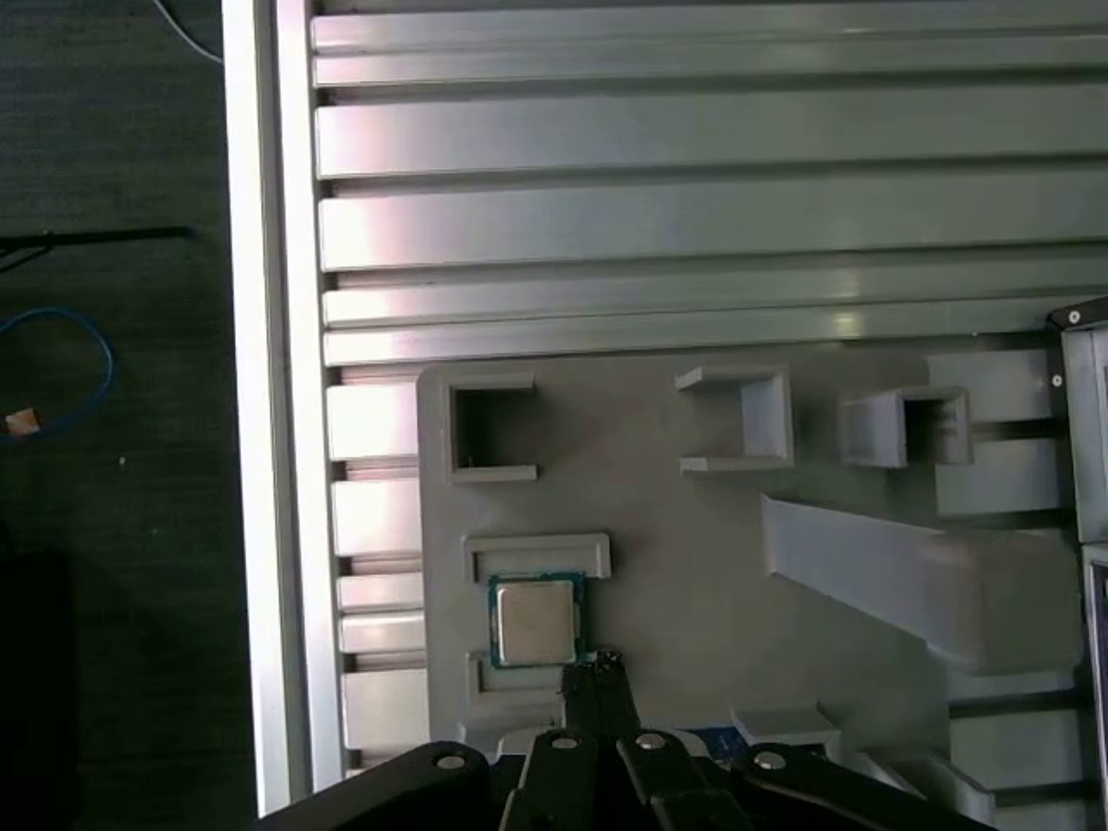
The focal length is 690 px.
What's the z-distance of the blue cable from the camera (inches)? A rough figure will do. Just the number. 44
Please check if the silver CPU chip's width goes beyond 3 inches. No
